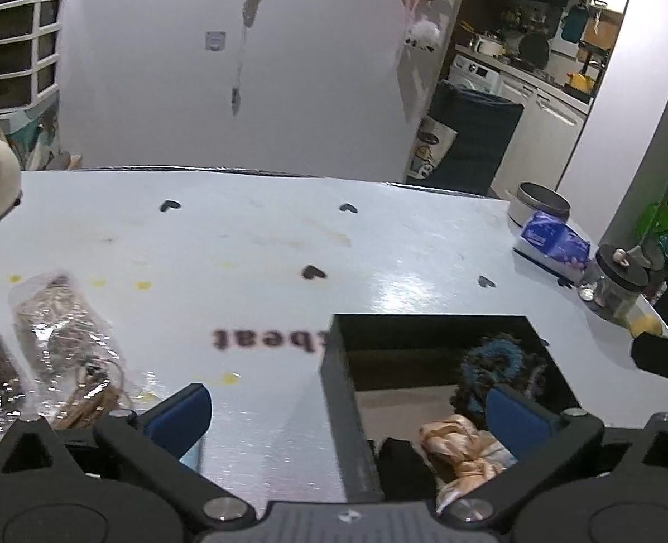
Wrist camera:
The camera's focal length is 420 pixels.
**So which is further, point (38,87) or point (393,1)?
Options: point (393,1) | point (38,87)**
point (393,1)

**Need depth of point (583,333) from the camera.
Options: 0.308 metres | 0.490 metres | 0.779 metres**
0.490 metres

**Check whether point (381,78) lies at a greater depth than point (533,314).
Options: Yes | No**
Yes

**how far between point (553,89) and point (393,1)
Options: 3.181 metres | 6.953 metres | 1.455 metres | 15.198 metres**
1.455 metres

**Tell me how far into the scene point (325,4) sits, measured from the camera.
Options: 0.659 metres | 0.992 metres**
0.992 metres

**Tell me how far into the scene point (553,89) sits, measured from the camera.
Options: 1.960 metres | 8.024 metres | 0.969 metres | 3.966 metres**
1.960 metres

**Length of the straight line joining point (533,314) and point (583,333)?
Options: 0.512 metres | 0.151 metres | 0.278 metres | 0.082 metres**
0.082 metres

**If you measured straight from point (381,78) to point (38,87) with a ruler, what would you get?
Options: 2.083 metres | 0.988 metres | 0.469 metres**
0.988 metres

